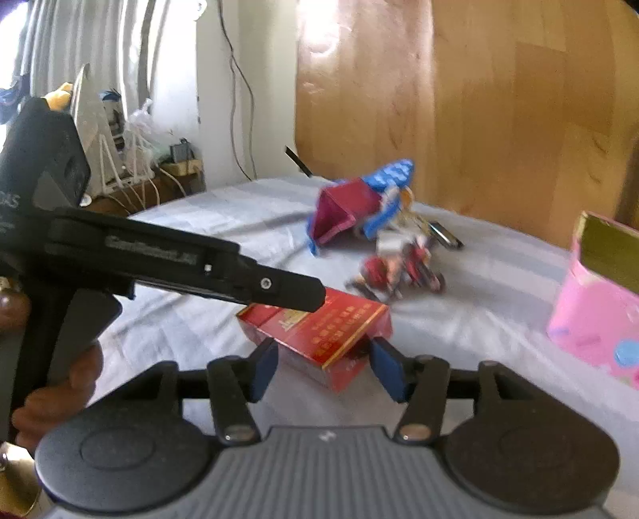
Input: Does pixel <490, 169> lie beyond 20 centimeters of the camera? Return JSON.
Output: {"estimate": true}
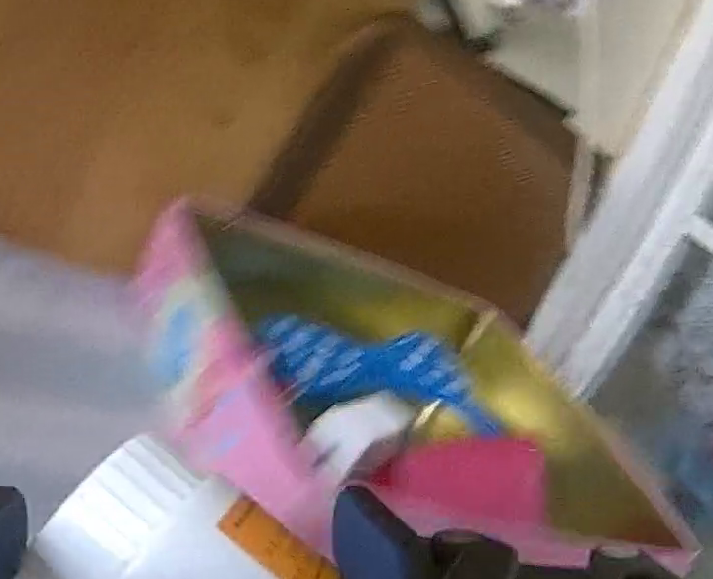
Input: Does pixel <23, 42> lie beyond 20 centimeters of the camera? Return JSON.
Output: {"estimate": true}
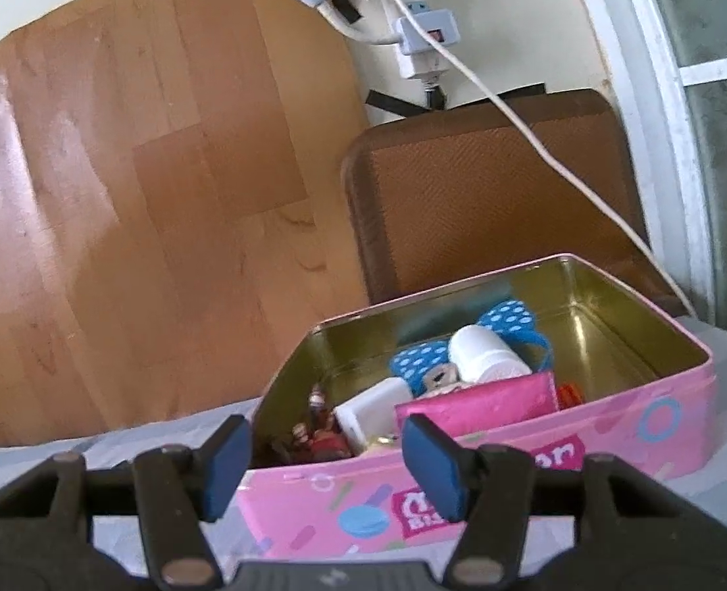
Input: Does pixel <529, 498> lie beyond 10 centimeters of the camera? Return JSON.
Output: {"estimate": false}
